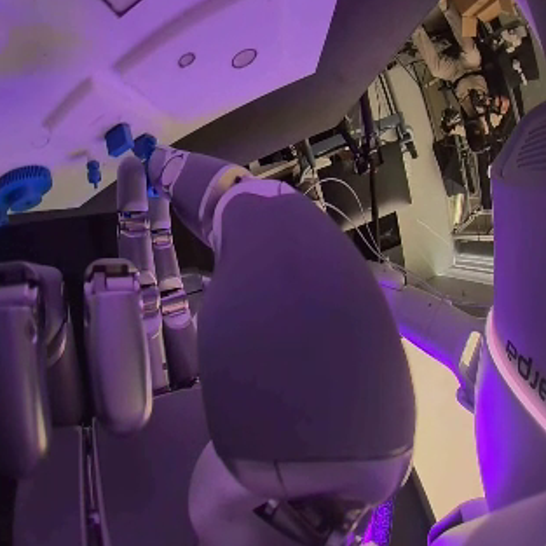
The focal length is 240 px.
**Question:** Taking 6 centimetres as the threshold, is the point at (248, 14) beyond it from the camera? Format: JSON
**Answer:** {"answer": true}

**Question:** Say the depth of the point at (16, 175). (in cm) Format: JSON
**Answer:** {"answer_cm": 11.0}

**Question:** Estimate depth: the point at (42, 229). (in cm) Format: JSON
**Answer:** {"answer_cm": 27.7}

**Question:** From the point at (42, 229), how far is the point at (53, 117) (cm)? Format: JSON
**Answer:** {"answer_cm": 31.7}

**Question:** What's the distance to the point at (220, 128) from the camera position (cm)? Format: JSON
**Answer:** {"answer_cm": 29.7}

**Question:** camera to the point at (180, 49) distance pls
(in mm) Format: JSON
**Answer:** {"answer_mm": 111}

